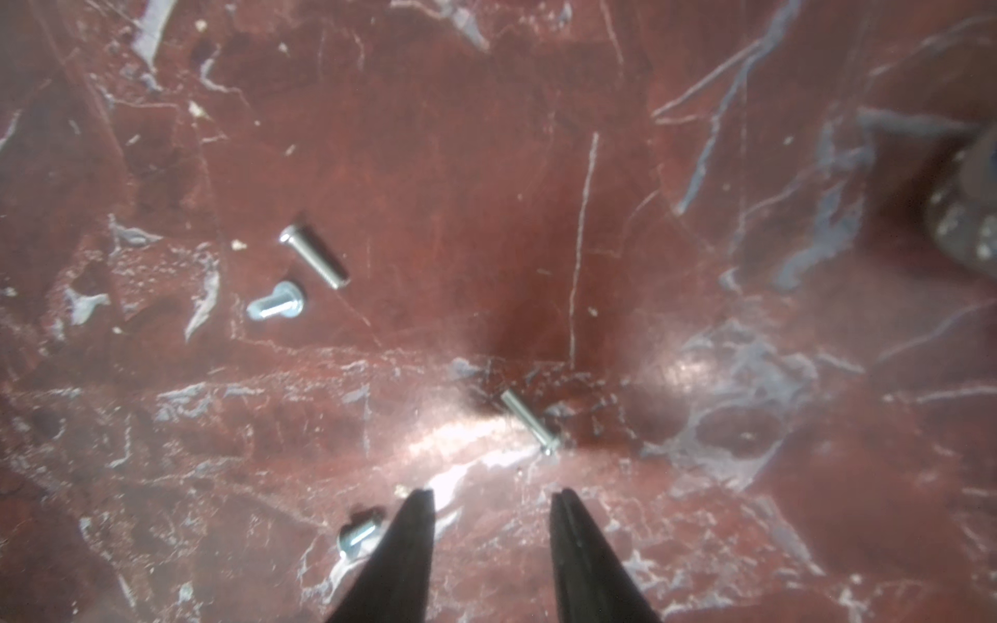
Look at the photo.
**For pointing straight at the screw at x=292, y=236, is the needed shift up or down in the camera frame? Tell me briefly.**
Up, in its own frame.

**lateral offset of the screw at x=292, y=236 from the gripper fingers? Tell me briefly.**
6.3 centimetres to the left, approximately.

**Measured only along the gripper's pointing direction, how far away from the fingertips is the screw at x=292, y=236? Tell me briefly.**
The screw at x=292, y=236: 4.4 centimetres.

